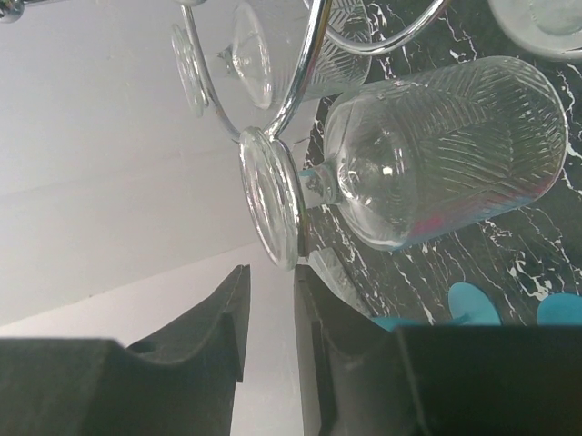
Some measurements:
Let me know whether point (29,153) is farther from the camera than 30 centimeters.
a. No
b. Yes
b
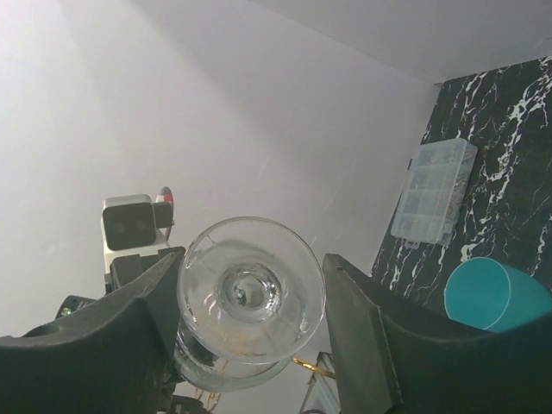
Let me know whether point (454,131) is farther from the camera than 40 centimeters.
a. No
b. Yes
b
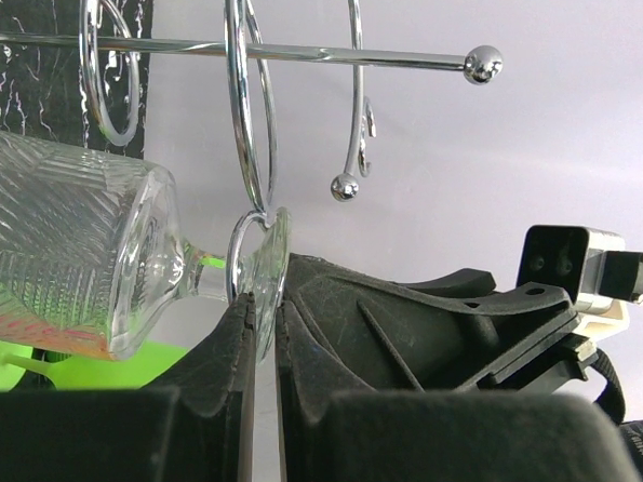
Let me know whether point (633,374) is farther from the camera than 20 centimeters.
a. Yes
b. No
a
